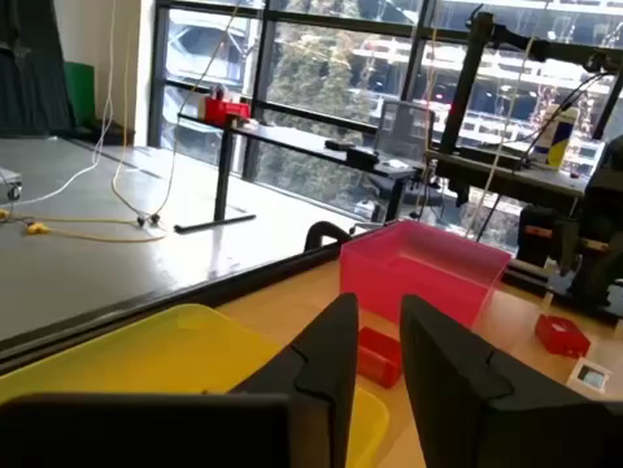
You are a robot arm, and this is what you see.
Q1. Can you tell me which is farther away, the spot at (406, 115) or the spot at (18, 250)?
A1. The spot at (406, 115).

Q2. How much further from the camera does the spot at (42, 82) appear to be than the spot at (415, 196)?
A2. 1.62 m.

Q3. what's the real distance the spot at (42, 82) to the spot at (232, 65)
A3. 1.79 m.

